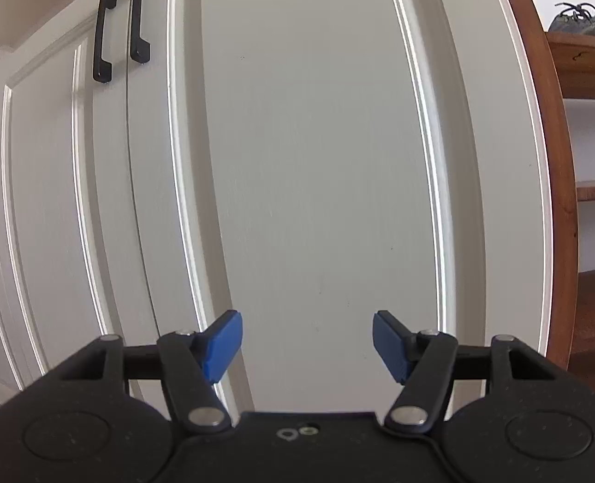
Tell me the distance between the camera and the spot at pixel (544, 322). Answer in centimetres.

25.9

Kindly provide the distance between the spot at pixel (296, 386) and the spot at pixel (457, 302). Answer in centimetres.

18.2

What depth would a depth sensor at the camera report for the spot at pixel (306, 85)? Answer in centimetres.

28.6

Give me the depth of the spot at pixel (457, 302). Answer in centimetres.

28.2

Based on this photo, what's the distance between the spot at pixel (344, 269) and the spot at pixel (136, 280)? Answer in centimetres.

24.3

